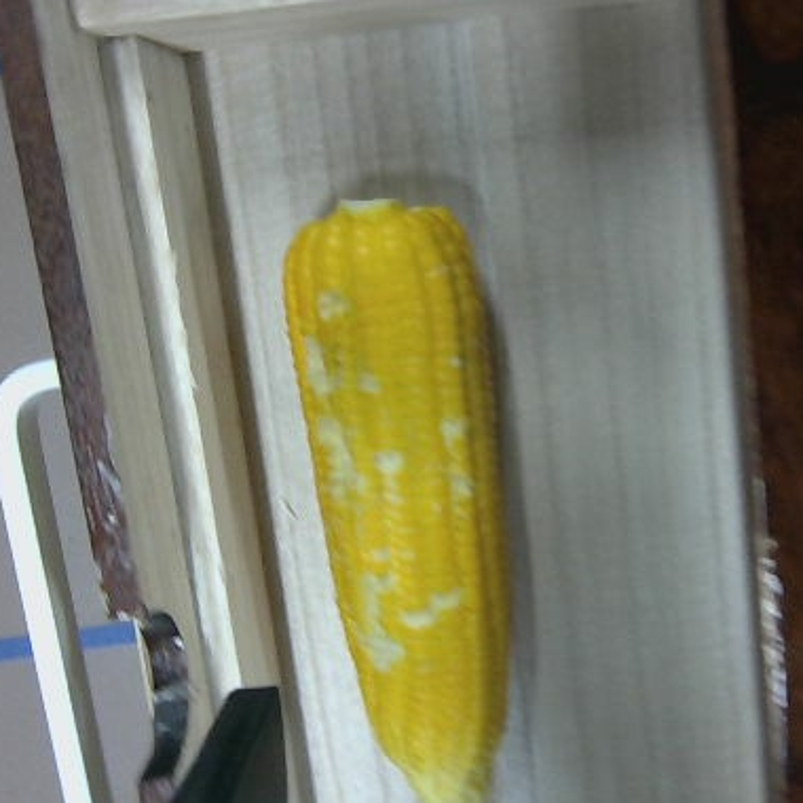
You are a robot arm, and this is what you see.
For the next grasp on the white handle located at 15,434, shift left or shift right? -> Left.
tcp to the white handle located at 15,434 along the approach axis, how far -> 78 mm.
